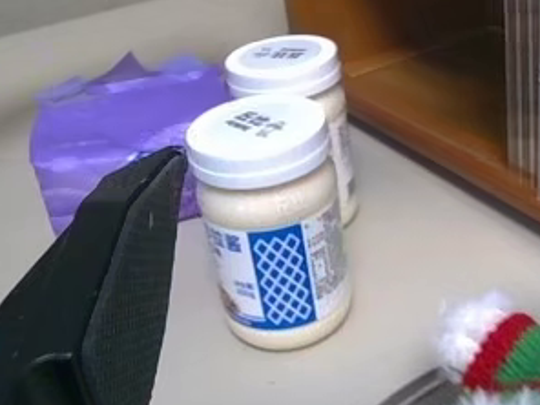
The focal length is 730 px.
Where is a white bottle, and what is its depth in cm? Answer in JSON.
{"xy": [258, 148], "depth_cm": 27.1}
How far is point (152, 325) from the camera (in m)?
0.09
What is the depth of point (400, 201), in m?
0.40
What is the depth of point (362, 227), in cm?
37.9
